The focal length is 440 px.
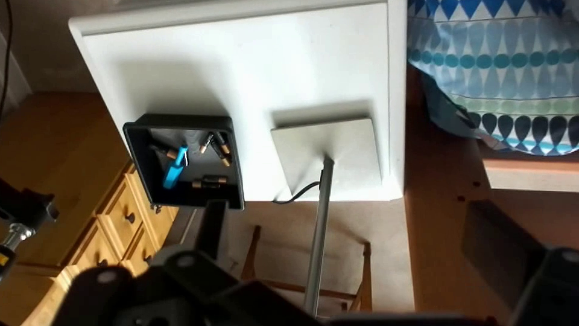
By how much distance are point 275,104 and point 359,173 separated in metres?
0.181

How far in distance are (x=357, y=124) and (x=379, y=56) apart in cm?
11.0

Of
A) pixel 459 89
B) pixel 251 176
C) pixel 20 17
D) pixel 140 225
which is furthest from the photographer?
pixel 20 17

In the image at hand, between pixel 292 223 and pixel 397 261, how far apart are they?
45.8cm

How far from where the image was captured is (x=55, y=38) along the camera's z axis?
145.1cm

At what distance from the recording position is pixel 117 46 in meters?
0.634

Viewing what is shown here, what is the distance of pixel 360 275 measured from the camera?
1956mm

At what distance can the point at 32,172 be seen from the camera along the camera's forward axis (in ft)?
3.990

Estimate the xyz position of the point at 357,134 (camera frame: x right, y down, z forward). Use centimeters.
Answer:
(10.1, -4.2, 66.9)

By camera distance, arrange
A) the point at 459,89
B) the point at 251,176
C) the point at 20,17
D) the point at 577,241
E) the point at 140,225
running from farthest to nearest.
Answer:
the point at 20,17
the point at 140,225
the point at 251,176
the point at 577,241
the point at 459,89

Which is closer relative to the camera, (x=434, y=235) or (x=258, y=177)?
(x=434, y=235)

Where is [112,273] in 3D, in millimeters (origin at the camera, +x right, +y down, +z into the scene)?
(-43, 27, 106)

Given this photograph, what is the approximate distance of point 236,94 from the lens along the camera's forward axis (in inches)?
26.19

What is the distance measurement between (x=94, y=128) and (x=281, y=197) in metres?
0.844

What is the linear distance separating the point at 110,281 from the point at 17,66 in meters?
1.763

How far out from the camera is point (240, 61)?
0.626m

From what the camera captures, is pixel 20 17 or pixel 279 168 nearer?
pixel 279 168

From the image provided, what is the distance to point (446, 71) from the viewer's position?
1.903ft

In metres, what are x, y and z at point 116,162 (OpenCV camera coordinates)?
(-0.486, -0.001, 1.214)

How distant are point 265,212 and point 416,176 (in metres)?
1.147

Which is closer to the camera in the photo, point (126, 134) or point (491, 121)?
point (491, 121)

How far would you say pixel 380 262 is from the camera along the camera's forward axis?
188.4cm

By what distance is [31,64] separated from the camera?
153.6 centimetres
